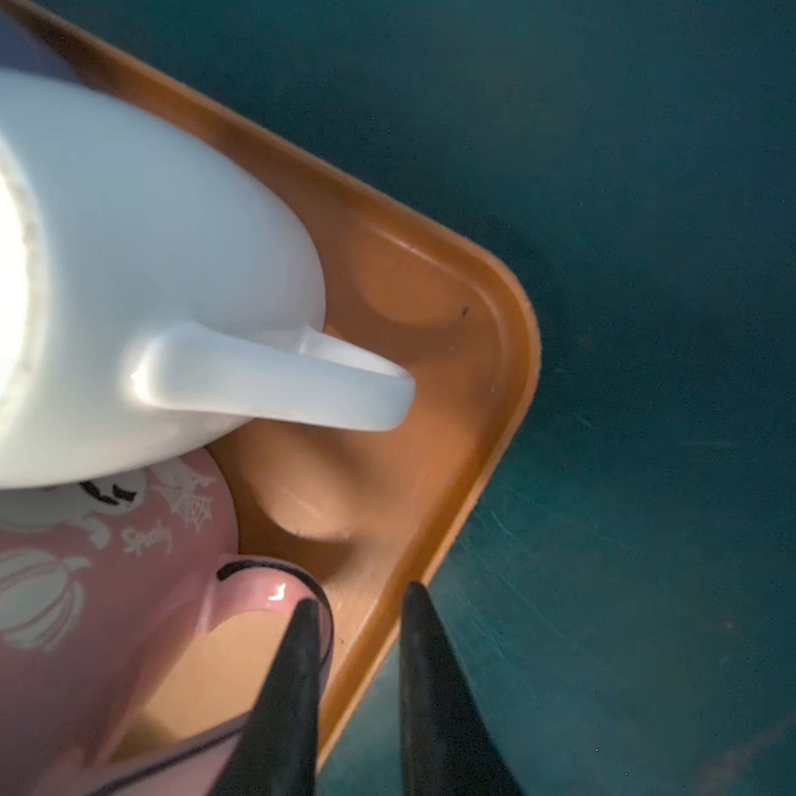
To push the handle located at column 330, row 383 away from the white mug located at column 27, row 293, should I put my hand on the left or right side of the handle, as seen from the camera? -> left
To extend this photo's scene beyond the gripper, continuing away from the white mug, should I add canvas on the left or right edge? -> right
